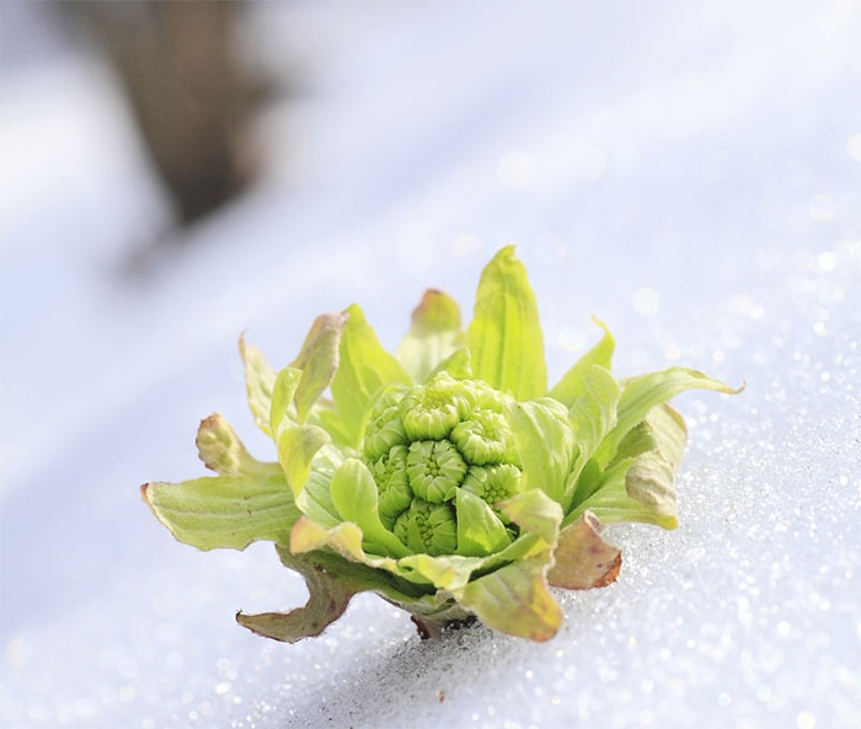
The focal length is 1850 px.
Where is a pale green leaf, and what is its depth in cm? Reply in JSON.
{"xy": [224, 509], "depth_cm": 25.1}
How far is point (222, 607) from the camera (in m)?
0.32
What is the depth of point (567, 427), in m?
0.24
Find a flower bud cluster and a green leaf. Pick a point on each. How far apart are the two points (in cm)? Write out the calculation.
Flower bud cluster: at (438, 457), depth ≈ 24.3 cm
Green leaf: at (330, 595), depth ≈ 24.1 cm
Difference in the image plane ≈ 2.3 cm
Depth difference = 24.3 - 24.1 = 0.2 cm
Straight-line distance = √(difference in the image plane² + depth difference²) = √(2.3² + 0.2²) = 2.3 cm
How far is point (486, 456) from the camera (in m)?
0.24
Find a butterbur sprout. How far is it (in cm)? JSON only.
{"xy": [437, 464], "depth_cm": 24.3}
